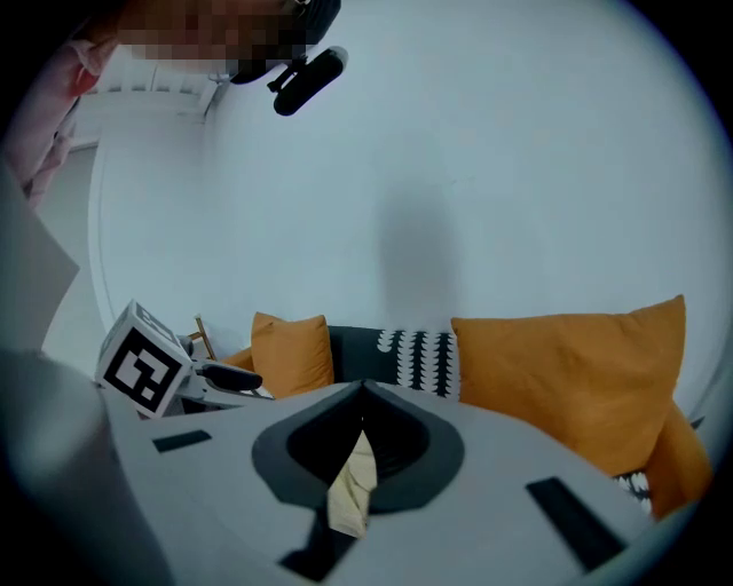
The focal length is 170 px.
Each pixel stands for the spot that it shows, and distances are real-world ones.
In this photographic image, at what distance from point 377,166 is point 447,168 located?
18.2cm

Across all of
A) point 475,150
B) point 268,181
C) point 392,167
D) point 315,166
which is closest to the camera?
point 475,150

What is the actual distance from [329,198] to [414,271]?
0.350m

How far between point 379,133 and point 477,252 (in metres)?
0.404

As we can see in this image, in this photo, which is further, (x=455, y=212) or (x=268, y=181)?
(x=268, y=181)

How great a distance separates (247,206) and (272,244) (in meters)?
0.302

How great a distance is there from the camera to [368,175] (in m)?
0.422

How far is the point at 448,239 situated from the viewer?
1.241 ft

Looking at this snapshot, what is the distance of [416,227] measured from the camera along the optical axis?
406 mm

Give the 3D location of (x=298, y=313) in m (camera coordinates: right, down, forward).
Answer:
(-0.303, 0.082, 0.713)

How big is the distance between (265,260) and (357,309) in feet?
1.787

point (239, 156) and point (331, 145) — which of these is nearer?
point (331, 145)

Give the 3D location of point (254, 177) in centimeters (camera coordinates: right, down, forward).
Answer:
(-54.9, -56.1, 65.5)

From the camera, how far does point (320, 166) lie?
0.482m

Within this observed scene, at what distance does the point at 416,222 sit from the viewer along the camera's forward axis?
0.403 m

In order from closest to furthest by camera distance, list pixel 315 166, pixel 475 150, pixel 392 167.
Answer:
pixel 475 150 < pixel 392 167 < pixel 315 166

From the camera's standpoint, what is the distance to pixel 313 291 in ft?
2.089

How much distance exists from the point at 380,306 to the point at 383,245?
0.177 m

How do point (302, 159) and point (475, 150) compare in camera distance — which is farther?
point (302, 159)

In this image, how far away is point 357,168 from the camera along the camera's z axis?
42.9 cm

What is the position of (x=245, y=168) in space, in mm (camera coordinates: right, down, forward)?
(-643, -657, 676)

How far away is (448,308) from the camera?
0.419 meters

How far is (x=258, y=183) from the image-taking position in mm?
652
